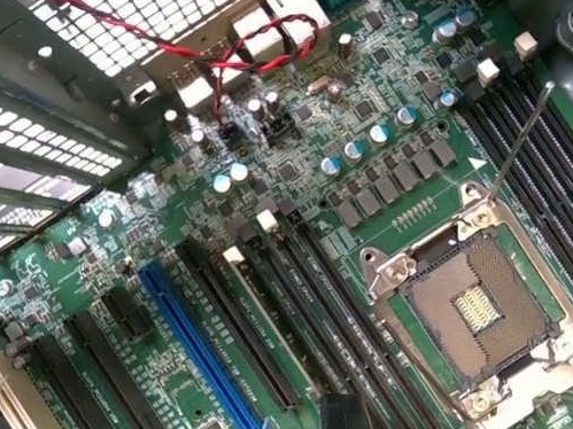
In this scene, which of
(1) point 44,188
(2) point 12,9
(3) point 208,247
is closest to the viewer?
(2) point 12,9

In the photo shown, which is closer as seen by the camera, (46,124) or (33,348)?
(46,124)

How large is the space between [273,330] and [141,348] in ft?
0.206

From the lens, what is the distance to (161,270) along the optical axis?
20.9cm

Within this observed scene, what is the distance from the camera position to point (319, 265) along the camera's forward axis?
204mm

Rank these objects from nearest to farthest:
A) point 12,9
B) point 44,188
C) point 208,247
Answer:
point 12,9, point 44,188, point 208,247

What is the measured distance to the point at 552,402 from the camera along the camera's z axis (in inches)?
7.80

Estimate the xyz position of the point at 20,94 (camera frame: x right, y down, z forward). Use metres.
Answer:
(-0.072, -0.032, 0.127)

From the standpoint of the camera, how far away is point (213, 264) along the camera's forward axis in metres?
0.212

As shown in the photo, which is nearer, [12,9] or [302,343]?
[12,9]

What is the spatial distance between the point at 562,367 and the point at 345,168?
0.133 m

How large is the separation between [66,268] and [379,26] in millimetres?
187

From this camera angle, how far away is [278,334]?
0.655 feet

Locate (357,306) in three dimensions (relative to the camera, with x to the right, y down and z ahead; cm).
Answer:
(3.2, 4.2, 20.1)

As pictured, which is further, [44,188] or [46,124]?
[44,188]

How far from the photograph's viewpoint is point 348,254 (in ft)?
0.684

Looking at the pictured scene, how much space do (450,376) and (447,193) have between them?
0.086m

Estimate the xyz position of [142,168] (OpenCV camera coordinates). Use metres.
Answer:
(-0.068, -0.022, 0.219)

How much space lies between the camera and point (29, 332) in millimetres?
215

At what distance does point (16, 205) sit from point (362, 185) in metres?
0.145

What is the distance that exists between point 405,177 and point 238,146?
79 millimetres

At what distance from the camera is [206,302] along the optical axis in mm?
211

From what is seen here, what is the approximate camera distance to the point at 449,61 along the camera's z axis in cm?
21.1
